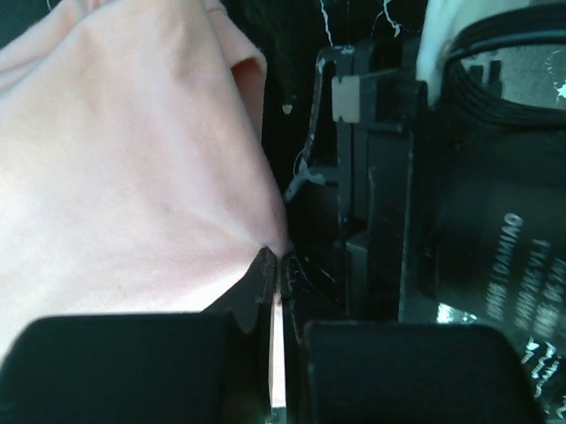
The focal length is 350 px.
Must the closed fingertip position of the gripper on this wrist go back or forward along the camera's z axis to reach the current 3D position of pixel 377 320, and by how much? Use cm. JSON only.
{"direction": "back", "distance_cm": 5.3}

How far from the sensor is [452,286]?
0.089 metres

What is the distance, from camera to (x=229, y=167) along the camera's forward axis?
14.2 cm

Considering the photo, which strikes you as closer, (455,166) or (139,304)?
(455,166)

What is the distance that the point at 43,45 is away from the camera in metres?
0.139

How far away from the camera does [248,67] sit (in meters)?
0.143

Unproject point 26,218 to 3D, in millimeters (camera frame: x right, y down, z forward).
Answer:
(-122, 2, 161)

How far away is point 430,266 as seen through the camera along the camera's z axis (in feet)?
0.297

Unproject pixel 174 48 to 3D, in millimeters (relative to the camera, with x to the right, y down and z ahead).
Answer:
(-41, -63, 129)

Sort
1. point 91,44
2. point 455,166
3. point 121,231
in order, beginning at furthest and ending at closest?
point 121,231
point 91,44
point 455,166

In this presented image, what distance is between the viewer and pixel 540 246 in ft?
0.232

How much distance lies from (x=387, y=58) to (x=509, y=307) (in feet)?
0.221

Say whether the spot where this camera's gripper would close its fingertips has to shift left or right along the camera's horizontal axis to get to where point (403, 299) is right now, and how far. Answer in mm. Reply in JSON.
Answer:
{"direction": "right", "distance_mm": 32}

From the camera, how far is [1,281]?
174 millimetres

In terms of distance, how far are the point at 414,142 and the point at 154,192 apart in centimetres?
11.9

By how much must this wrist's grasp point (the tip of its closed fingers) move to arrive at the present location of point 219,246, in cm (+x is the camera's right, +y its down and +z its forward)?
(-2.8, -0.5, 0.9)

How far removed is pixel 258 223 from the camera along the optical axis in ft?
0.479

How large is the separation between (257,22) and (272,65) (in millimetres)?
17

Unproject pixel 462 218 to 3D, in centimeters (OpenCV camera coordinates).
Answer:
(4.2, 0.1, 8.1)

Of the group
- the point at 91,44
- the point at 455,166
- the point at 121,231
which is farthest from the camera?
the point at 121,231

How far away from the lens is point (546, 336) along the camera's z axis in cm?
7.7

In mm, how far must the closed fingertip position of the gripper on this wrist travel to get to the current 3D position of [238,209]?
28

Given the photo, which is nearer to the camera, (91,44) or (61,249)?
(91,44)

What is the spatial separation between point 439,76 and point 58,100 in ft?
0.471

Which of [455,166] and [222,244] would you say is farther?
[222,244]

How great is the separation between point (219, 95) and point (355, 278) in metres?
0.087

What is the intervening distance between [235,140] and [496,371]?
0.403ft
